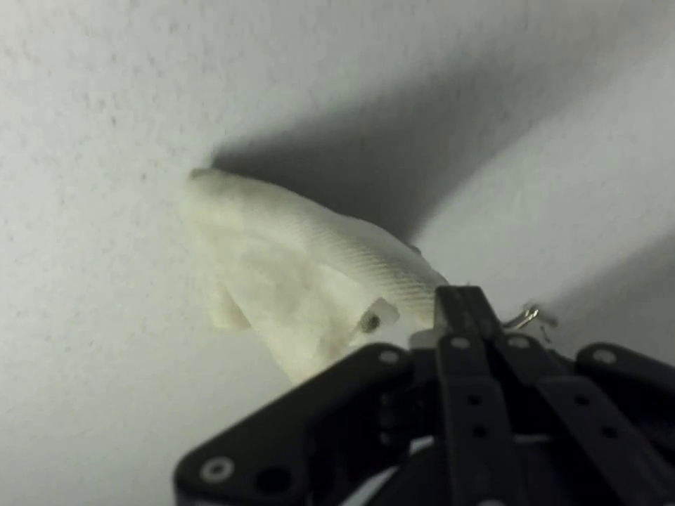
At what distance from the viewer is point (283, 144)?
0.302 meters

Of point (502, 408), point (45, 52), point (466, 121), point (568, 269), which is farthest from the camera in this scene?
point (568, 269)

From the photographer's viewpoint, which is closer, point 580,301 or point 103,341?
point 103,341

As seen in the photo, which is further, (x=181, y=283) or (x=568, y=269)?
(x=568, y=269)

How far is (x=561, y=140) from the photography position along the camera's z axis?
0.337 m

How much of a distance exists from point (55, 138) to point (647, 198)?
1.333 ft

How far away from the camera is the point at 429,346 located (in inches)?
5.46

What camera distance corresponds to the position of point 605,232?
16.24 inches

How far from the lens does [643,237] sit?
42.5cm

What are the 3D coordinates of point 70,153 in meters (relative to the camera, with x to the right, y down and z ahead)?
(-0.143, -0.053, 0.284)

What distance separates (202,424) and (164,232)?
248 millimetres

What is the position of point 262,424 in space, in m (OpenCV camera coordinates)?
(-0.014, 0.032, 0.098)

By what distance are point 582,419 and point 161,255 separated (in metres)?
0.301

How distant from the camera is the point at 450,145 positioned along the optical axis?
1.061 ft

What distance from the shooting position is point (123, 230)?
1.068 ft

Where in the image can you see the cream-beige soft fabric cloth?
[275,260]

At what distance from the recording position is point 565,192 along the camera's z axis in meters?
0.372
